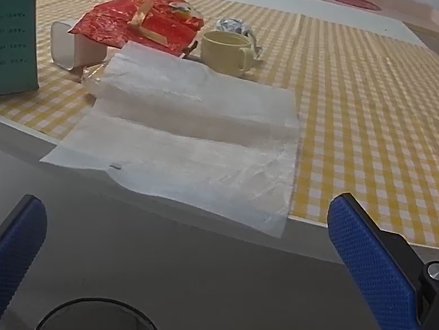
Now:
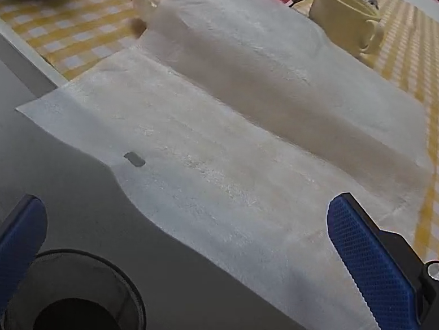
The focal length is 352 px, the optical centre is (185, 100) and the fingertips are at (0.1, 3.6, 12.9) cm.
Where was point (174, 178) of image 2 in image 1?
[140, 170]
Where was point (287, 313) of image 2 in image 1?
[221, 214]
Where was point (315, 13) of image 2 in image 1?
[203, 55]
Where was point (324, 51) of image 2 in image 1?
[210, 79]
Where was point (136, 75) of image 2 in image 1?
[99, 127]
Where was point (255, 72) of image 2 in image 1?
[168, 105]
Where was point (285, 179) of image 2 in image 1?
[202, 157]
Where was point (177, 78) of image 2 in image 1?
[123, 122]
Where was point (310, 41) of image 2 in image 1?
[199, 76]
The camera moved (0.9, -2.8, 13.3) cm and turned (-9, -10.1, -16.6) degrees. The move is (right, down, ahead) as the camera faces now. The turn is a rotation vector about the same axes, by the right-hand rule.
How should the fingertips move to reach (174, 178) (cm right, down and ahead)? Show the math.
In image 1: (140, 170)
Lens distortion: small
With the camera's turn undone = (140, 170) rotated by (9, 10.1, 16.6) degrees = (192, 108)
Disparity in y = 108 - 178 = -70 px
Pixels from centre = 108 - 100 = 8 px
Depth = (focal length * move down - pixels from centre * move ahead) / disparity = (352 * (-2.8) - 8 * 13.3) / (-70) = (-985.6 - 106.4) / (-70) = -1092 / (-70) = 15.6 cm
Right of the camera = (x - centre x) * depth / focal length = (174 - 185) * 15.6 / 352 = -0.5 cm
Down from the camera = (y - centre y) * depth / focal length = (178 - 100) * 15.6 / 352 = 3.5 cm
Offset = (right, down, depth) - fingertips = (-0.5, 3.5, 15.6) - (0.1, 3.6, 12.9) = (-0.6, -0.1, 2.7) cm
Would closing now pinch that exact spot? no
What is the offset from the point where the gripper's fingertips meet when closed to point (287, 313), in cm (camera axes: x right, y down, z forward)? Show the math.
In image 1: (221, 214)
Lens distortion: too large to triangulate
Estimated depth ~ 11.2 cm
Right of the camera ~ 3.9 cm
Down from the camera ~ 8.1 cm
Offset = (right, down, depth) - fingertips = (3.9, 8.1, 11.2) - (0.1, 3.6, 12.9) = (3.8, 4.5, -1.7) cm
Would closing now pinch that exact spot? no
